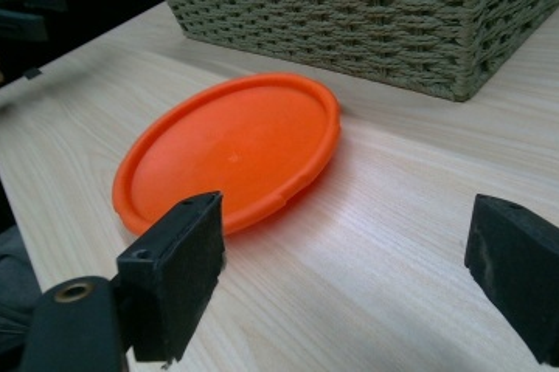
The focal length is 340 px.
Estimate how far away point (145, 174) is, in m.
0.22
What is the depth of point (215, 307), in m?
0.16
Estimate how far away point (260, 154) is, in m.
0.22
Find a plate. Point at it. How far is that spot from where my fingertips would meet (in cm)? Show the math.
Where the fingertips would meet: at (338, 205), depth ≈ 11.2 cm
Plate: at (232, 152), depth ≈ 22.6 cm
Ahead = object depth - fingertip depth = 22.6 - 11.2 = 11.4 cm
Right of the fingertips ≈ -6.2 cm
Down from the fingertips ≈ -2.9 cm
Distance = sqrt(ahead^2 + right^2 + down^2) = sqrt(11.4^2 + (-6.2)^2 + (-2.9)^2) = 13.3 cm
